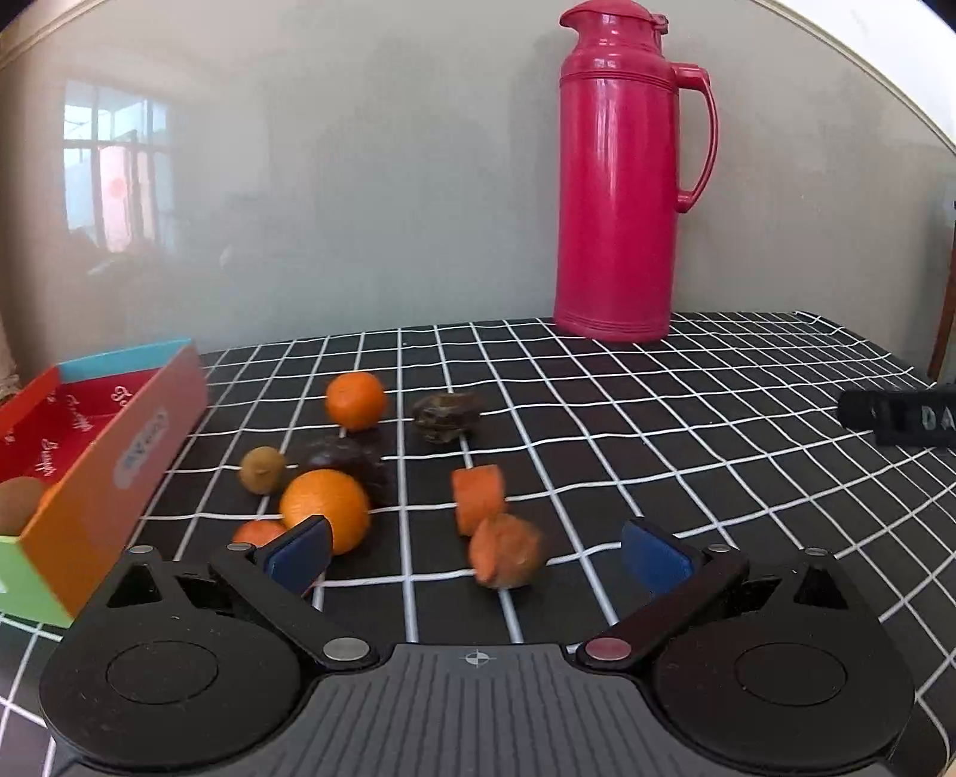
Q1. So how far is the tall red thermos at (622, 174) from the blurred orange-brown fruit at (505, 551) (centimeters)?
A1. As the crow flies, the tall red thermos at (622, 174) to the blurred orange-brown fruit at (505, 551) is 37.6 cm.

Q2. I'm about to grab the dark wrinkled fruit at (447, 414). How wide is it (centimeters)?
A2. The breadth of the dark wrinkled fruit at (447, 414) is about 4.1 cm.

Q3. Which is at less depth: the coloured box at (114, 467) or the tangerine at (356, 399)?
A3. Depth-wise, of the coloured box at (114, 467) and the tangerine at (356, 399), the nearer is the coloured box.

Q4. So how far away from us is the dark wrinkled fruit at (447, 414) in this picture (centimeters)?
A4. Seen from the camera, the dark wrinkled fruit at (447, 414) lies at a depth of 26.3 cm.

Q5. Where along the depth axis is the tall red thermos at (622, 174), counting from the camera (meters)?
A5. The depth of the tall red thermos at (622, 174) is 0.373 m.

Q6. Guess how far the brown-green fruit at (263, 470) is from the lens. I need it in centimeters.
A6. The distance between the lens and the brown-green fruit at (263, 470) is 21.8 cm.

